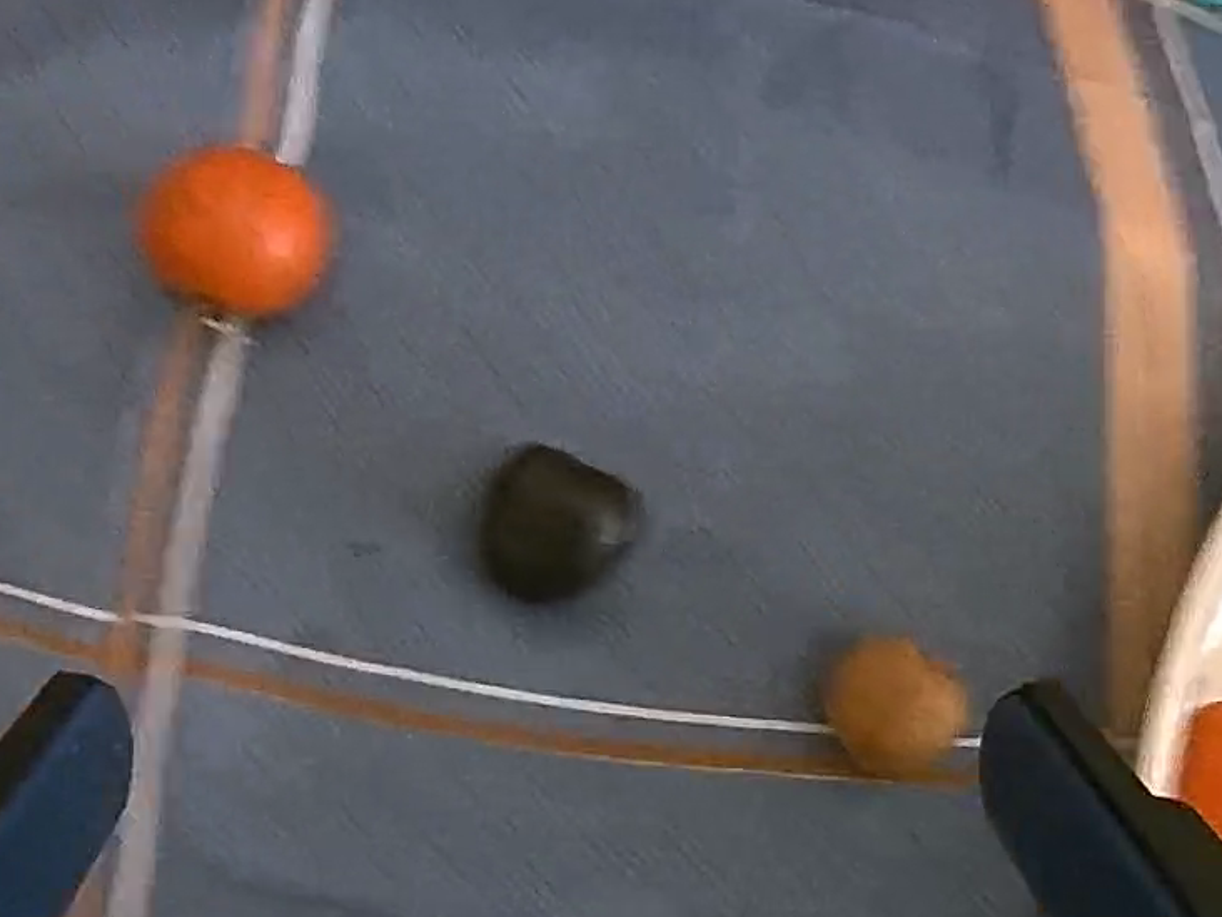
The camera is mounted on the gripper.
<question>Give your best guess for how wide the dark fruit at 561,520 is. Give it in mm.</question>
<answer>26</answer>
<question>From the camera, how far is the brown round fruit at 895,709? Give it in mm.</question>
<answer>169</answer>
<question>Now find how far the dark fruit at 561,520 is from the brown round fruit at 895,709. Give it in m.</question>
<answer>0.069</answer>
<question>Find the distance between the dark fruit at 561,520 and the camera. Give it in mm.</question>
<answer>179</answer>
